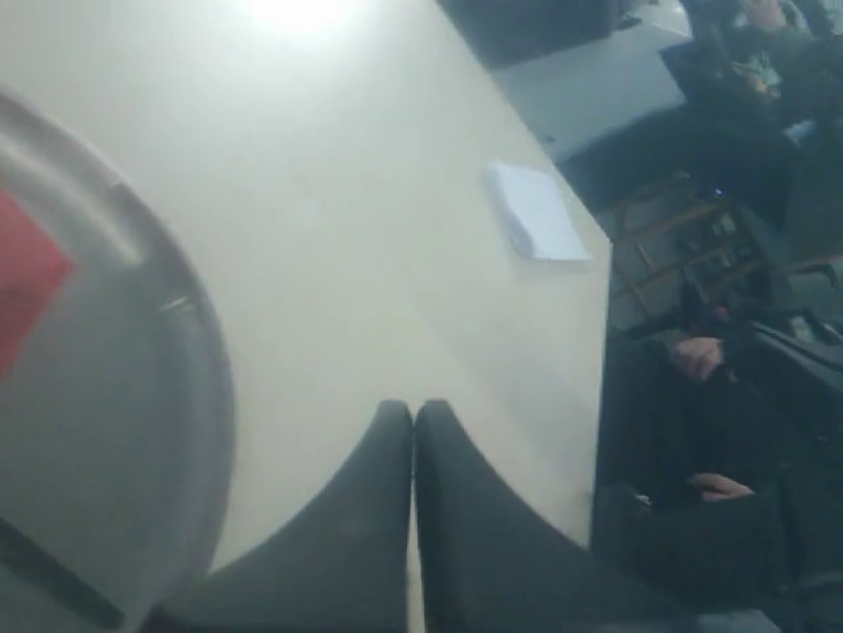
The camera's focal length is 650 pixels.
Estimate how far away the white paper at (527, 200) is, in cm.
62.6
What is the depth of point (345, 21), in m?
0.542
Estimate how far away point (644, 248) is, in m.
2.505
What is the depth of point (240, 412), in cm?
31.1
